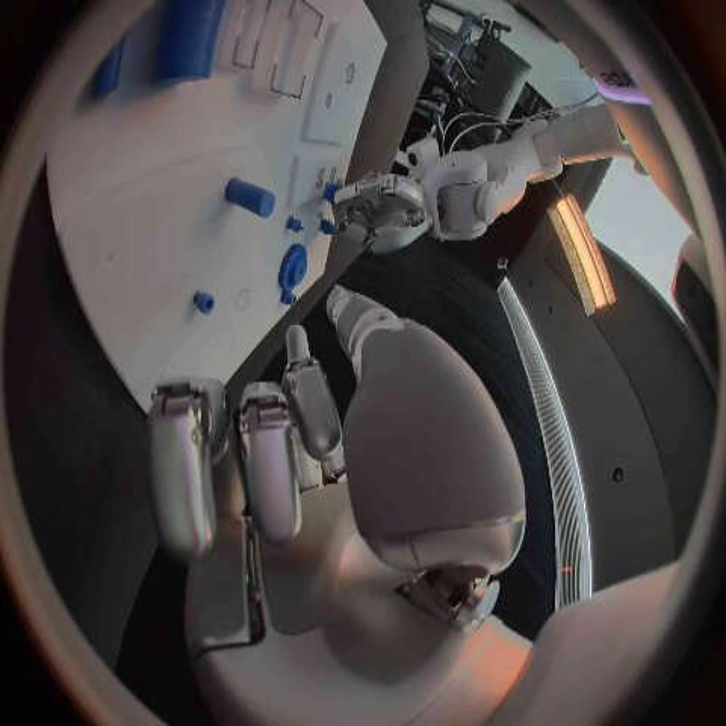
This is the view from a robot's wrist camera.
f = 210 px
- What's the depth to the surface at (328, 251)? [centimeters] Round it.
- 43 cm
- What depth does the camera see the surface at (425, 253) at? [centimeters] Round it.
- 218 cm
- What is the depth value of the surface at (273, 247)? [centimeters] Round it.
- 22 cm
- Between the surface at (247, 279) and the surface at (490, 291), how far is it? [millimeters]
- 3113 mm
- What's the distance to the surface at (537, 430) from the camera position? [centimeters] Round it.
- 132 cm
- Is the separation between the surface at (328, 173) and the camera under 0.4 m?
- Yes
